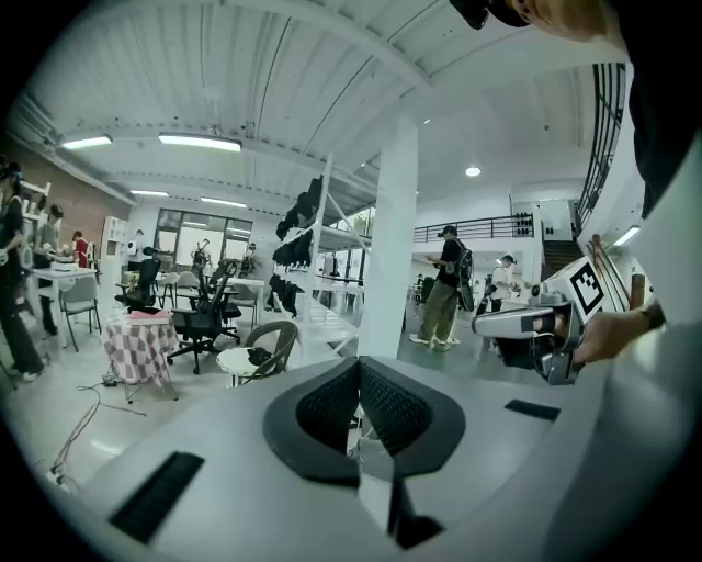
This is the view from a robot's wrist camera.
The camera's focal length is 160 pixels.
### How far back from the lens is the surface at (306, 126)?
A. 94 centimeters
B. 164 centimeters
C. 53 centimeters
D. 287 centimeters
B

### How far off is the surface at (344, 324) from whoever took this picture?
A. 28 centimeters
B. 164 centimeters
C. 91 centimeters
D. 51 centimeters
B

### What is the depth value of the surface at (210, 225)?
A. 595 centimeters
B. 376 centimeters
B

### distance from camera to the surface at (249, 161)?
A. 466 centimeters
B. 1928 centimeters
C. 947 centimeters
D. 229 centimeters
D

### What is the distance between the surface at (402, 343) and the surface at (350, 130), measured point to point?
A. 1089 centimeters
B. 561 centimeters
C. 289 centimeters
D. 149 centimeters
C

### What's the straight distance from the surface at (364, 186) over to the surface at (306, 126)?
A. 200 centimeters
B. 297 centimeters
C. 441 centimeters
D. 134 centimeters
D

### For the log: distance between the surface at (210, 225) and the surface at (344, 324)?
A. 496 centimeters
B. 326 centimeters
A

